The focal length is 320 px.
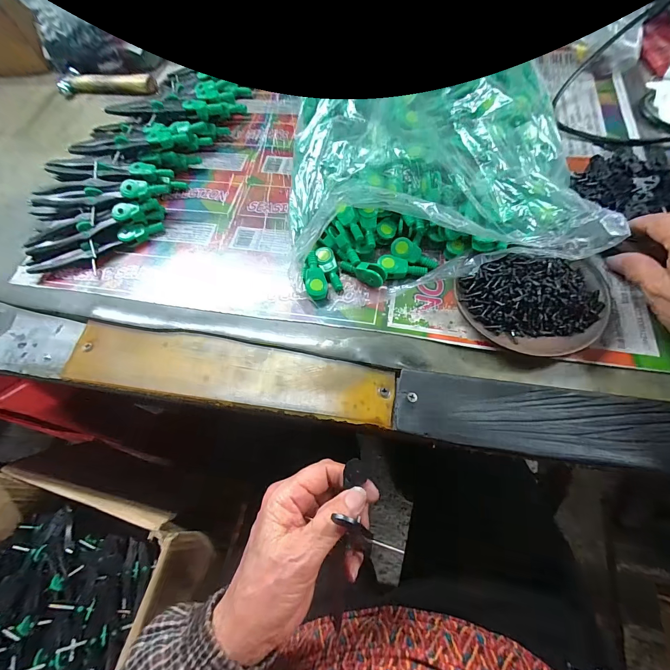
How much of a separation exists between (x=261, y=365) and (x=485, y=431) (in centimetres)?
17.9

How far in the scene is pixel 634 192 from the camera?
0.974 ft

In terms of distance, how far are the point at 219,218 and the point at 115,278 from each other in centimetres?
12.1

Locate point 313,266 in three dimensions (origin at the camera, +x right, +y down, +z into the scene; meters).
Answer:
(-0.020, -0.061, 0.291)

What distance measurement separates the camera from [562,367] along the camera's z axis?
9.83 inches

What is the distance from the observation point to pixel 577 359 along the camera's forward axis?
25.0cm

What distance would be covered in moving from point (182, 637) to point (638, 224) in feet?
1.47

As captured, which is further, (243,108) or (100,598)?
(243,108)

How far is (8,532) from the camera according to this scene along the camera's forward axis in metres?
0.46

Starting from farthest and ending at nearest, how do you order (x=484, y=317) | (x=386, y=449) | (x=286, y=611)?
(x=386, y=449), (x=484, y=317), (x=286, y=611)

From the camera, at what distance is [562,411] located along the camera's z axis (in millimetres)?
228

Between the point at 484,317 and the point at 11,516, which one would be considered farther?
the point at 11,516

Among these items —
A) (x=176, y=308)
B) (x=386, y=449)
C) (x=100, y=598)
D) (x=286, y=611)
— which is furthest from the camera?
(x=386, y=449)

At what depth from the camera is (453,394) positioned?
0.24 metres

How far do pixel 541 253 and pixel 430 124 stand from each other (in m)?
0.16

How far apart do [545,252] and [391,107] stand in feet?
0.65

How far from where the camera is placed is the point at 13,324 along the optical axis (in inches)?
12.42

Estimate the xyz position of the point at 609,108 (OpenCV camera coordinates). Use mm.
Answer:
(323, -267, 380)

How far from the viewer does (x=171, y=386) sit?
0.28 metres

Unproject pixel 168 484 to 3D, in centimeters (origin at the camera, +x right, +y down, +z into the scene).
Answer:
(-27.9, 25.2, 54.2)

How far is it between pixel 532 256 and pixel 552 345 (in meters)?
0.07

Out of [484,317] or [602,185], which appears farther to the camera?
[602,185]

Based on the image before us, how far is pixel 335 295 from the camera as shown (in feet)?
0.97
